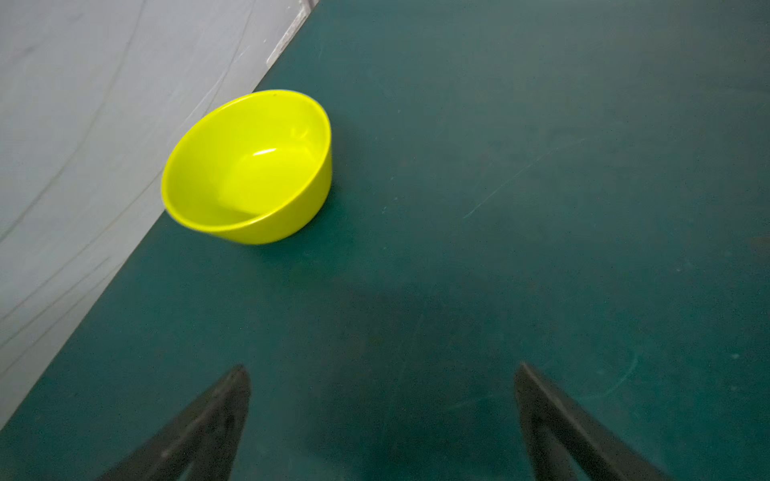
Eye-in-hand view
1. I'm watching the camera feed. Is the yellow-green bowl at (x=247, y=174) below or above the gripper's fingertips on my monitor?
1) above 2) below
1
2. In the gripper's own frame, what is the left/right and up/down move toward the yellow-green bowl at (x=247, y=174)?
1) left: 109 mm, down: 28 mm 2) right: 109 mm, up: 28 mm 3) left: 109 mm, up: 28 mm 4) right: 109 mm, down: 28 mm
3
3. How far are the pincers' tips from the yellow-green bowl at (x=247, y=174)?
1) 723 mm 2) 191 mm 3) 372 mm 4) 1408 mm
2
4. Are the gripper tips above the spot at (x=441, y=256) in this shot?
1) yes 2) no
2
